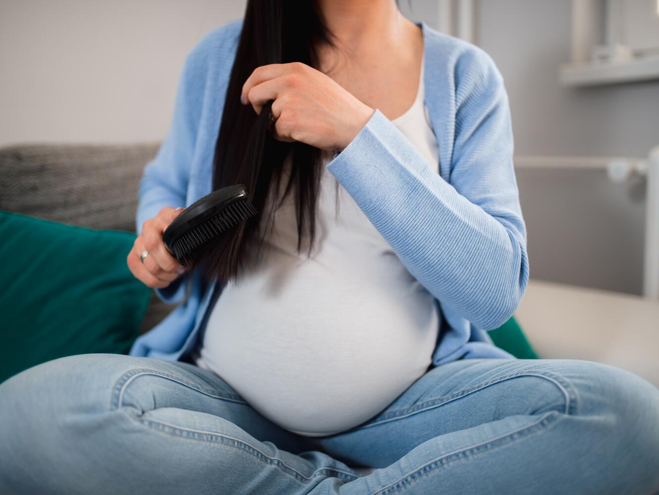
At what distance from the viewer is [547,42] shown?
1463 mm

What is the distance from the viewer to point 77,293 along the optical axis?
848mm

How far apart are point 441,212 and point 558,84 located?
108 cm

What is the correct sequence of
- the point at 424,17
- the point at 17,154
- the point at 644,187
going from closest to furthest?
the point at 17,154
the point at 644,187
the point at 424,17

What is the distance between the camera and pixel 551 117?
149 centimetres

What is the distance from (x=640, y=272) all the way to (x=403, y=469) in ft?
3.73

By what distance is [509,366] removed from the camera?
62 centimetres

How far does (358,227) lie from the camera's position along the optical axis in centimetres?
72

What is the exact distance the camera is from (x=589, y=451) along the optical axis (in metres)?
0.48

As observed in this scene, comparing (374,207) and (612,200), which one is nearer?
(374,207)

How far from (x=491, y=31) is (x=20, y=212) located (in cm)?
132

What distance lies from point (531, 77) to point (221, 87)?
1.05 metres

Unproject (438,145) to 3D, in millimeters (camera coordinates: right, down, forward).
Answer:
(149, -140, 739)

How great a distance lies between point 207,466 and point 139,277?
0.28 meters

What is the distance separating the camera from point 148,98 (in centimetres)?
129

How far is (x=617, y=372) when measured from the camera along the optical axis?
1.75 feet

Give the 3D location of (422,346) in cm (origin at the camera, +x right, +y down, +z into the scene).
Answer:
(12, 13, 71)

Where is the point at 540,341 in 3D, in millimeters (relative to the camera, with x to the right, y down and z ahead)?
(375, 167, 968)

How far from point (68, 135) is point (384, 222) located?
0.90m

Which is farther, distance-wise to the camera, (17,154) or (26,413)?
(17,154)

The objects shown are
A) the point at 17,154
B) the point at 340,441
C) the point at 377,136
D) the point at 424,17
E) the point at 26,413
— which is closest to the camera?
the point at 26,413

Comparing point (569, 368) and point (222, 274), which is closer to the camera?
point (569, 368)

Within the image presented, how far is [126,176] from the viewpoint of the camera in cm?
109
